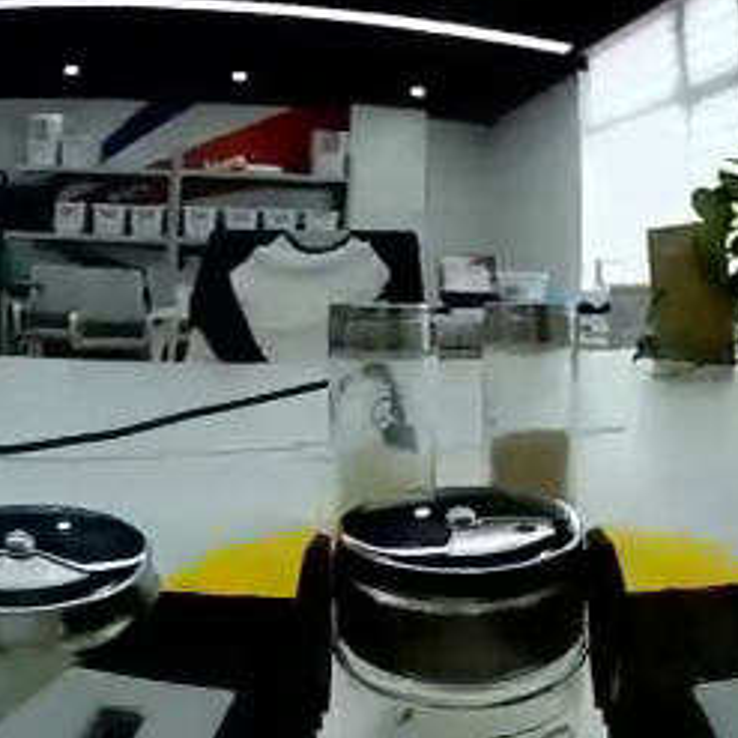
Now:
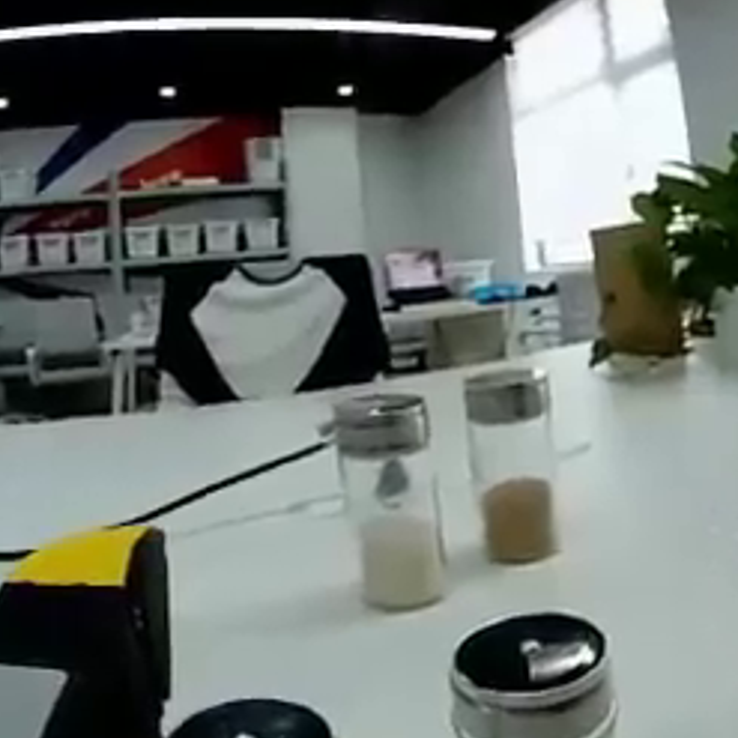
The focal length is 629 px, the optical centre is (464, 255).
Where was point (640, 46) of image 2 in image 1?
[715, 69]
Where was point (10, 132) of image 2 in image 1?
[78, 101]
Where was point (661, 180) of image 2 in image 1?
[724, 178]
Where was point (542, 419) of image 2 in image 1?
[566, 361]
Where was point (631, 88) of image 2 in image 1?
[703, 110]
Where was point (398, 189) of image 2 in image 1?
[462, 196]
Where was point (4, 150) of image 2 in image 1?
[71, 117]
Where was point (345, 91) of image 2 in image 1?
[416, 92]
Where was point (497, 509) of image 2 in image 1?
[506, 458]
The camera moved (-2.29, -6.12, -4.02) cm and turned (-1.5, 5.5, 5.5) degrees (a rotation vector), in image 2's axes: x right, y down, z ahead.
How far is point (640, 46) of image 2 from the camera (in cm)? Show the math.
Match in image 1: (715, 69)
Lens distortion: too large to triangulate
Estimated depth ~ 333.8 cm
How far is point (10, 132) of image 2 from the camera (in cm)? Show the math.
Match in image 1: (78, 101)
Lens distortion: too large to triangulate
Estimated depth ~ 429.8 cm
